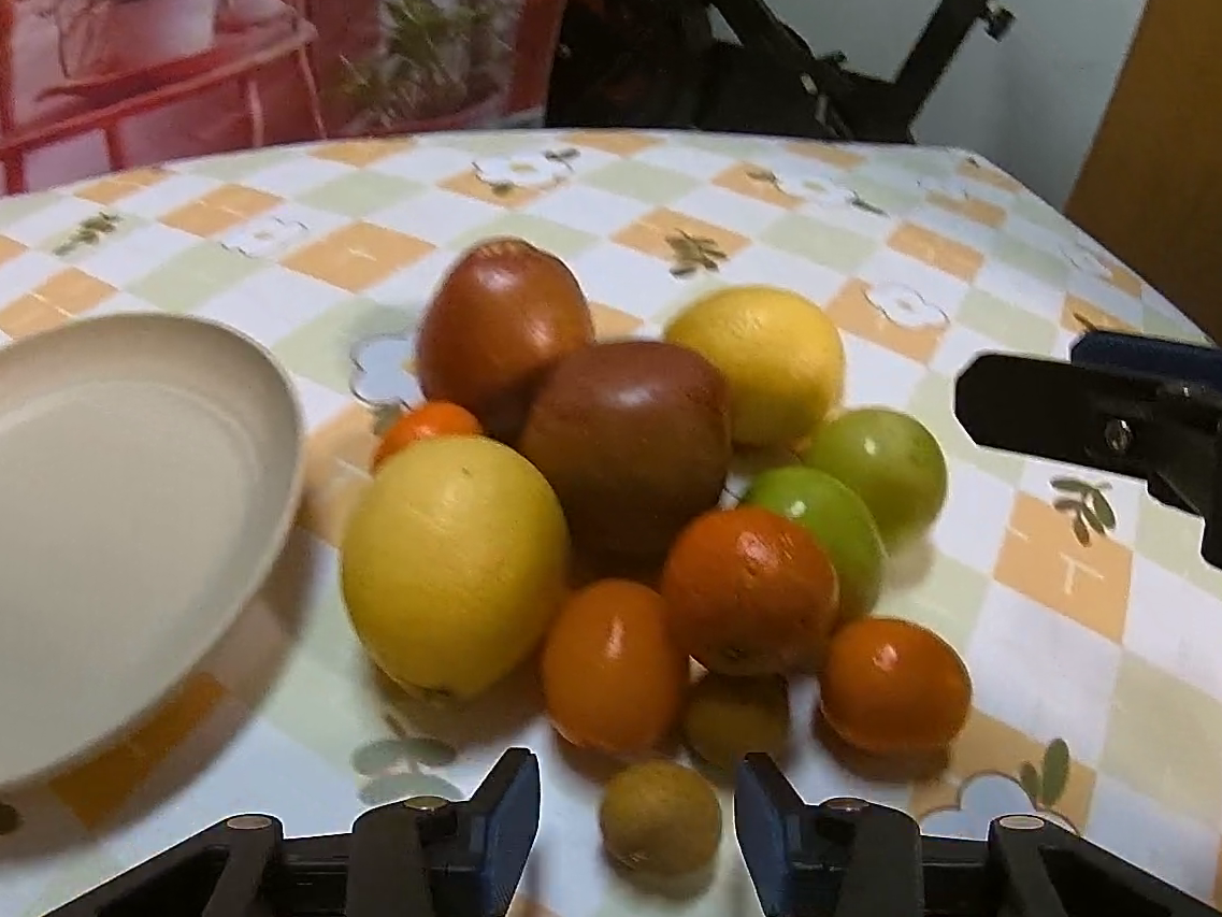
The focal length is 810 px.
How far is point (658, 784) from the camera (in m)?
0.167
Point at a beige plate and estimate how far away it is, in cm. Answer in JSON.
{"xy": [38, 542], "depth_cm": 20.8}
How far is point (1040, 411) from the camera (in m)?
0.141
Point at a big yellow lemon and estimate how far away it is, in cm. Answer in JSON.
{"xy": [457, 563], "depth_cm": 17.3}
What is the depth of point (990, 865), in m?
0.089
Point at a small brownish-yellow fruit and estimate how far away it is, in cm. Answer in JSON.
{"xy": [661, 813], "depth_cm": 16.4}
